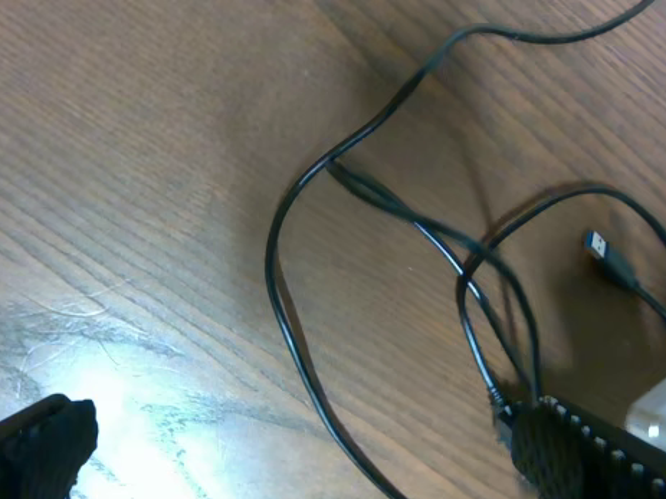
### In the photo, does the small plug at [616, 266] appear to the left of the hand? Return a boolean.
false

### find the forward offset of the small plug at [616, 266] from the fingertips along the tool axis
Approximately 0.177 metres.

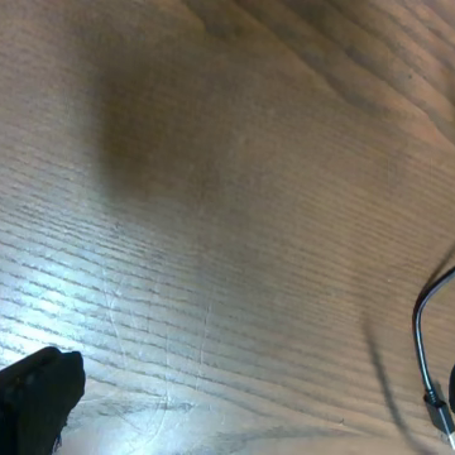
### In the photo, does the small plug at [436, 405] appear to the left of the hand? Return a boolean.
false

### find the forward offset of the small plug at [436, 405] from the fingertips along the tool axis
Approximately 0.121 metres.

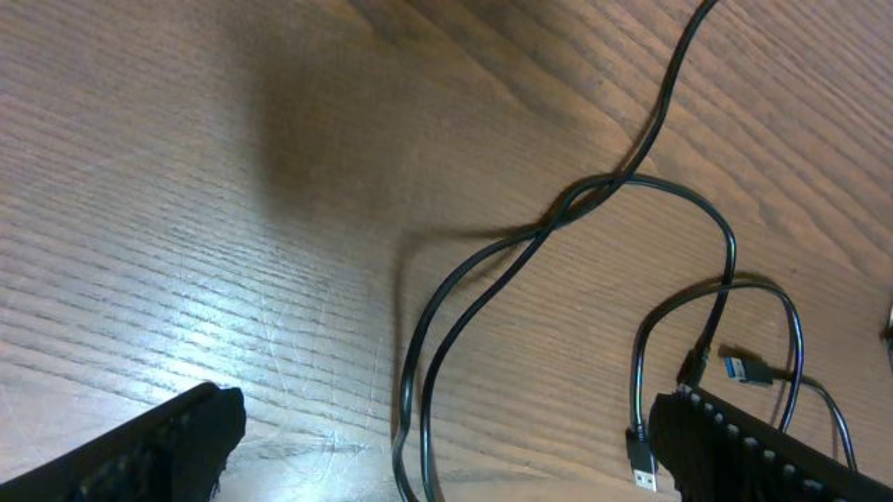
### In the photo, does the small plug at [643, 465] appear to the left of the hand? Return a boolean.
false

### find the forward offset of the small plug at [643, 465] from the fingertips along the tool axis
Approximately 0.114 metres.

